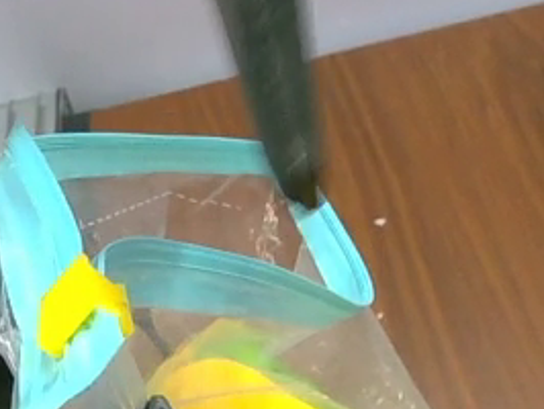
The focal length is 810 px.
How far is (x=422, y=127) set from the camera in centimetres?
68.0

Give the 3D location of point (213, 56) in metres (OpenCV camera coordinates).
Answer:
(-0.058, -0.139, 0.789)

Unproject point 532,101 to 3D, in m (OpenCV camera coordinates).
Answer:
(0.200, -0.078, 0.687)

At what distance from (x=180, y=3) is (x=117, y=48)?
0.073m

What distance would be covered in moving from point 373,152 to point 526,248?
5.84 inches

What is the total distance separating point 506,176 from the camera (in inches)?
24.70

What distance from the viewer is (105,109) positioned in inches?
30.36

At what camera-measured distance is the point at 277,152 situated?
4.55 inches

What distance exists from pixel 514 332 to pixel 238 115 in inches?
12.42

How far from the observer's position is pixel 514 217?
0.597 metres

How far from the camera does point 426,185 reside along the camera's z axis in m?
0.633

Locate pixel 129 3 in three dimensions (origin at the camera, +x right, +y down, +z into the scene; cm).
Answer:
(-12.9, -18.0, 74.0)

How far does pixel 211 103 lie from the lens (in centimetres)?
75.0

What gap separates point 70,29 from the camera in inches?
29.38

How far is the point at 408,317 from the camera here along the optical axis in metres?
0.544
